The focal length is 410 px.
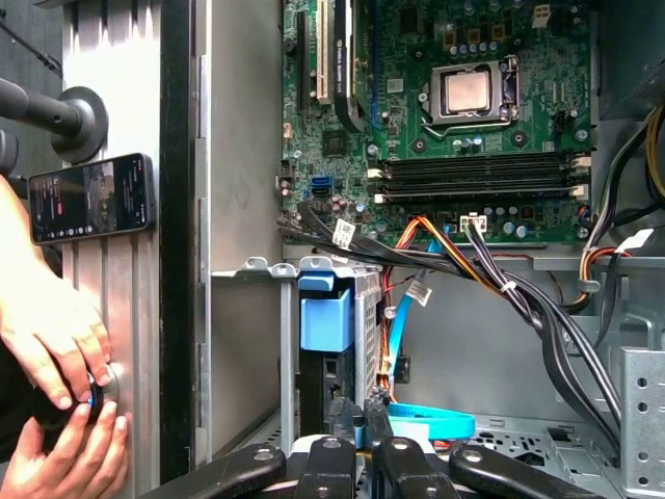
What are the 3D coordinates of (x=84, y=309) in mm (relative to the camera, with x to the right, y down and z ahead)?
(-262, 58, 430)

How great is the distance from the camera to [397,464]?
100 mm

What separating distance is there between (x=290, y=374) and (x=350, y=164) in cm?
19.7

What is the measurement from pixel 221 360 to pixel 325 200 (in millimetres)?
159

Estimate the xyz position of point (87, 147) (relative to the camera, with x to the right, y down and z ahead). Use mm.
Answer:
(-264, -115, 439)

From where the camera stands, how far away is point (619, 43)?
275 mm

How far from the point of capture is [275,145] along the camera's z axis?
36.0 cm

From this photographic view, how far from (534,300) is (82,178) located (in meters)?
0.447

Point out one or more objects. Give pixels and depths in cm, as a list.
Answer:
- disk (325, 317): 20.9 cm

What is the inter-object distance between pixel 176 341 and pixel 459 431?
5.70 inches

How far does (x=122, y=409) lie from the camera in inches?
17.10

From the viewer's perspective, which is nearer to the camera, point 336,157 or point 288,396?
point 288,396

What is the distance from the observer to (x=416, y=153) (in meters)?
0.336

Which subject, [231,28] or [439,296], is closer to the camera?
[231,28]

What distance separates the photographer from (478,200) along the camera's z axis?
1.054ft

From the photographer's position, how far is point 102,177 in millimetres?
427

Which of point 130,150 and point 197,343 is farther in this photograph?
point 130,150

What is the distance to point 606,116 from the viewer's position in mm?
303
